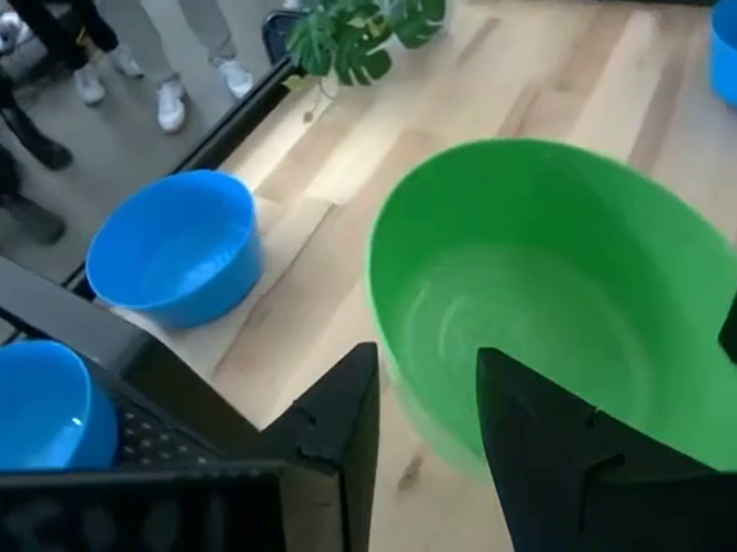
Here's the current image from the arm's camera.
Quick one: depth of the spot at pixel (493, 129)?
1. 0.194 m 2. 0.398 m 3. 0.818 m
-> 2
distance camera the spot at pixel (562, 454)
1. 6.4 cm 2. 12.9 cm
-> 1
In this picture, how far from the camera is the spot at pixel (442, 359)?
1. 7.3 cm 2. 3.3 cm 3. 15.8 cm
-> 3
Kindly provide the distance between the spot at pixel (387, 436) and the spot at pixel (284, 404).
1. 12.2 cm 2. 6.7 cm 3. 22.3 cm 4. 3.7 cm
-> 2
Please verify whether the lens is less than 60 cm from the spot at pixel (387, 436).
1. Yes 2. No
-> 1
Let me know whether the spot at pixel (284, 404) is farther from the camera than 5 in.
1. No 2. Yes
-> 2
